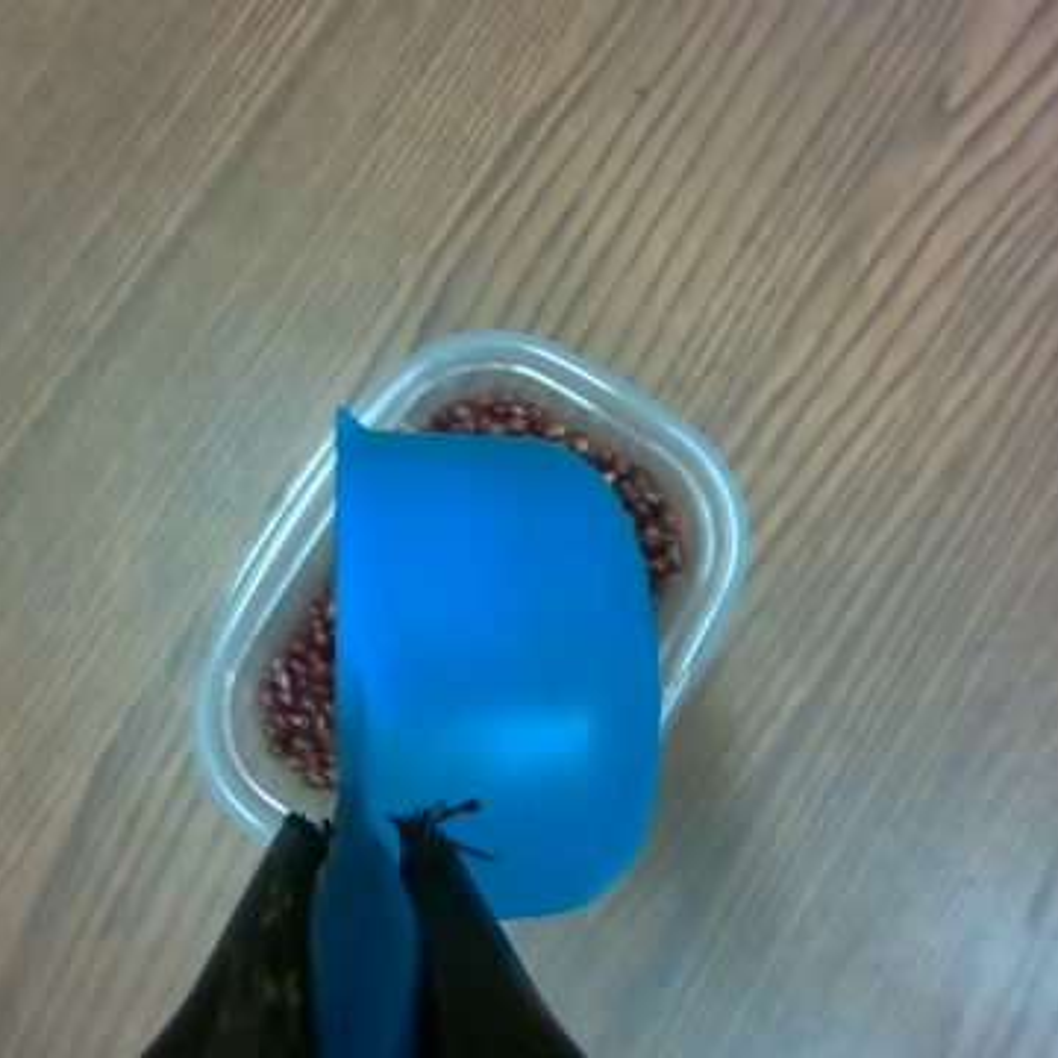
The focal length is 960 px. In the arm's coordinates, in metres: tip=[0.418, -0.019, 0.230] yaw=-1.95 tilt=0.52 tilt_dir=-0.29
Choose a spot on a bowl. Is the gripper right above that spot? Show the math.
Bowl: pixel (480, 362)
Going straight down, the gripper lands at: (430, 688)
Gap right in the picture ≈ 0.015 m
Gap up in the picture ≈ 0.097 m
Picture right, in the arm's axes = (cos(yaw), sin(yaw)) = (cos(-1.95), sin(-1.95)) = (-0.370, -0.929)
Picture up, in the arm's axes = (-sin(yaw), cos(yaw)) = (0.929, -0.370)
Move = gap right · picture right + gap up · picture up = 0.015 · (-0.370, -0.929) + 0.097 · (0.929, -0.370) = (0.085, -0.050) m
Goal = tip + move = (0.418, -0.019) + (0.085, -0.050) = (0.503, -0.069) m
Length of the move = √(0.085² + (-0.050)²) = 0.099 m
Lined up (within 0.02 m)? 0.099 ≥ 0.02, so no
